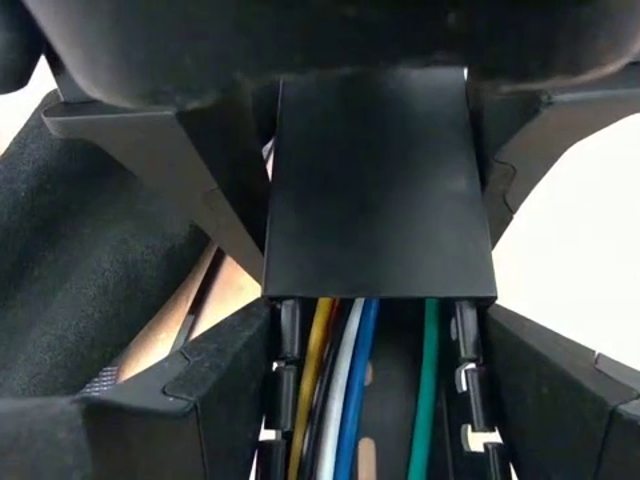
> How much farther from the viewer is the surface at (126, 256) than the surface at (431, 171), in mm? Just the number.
40
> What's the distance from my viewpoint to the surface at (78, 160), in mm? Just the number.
147
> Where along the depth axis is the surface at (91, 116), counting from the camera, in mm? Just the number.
76
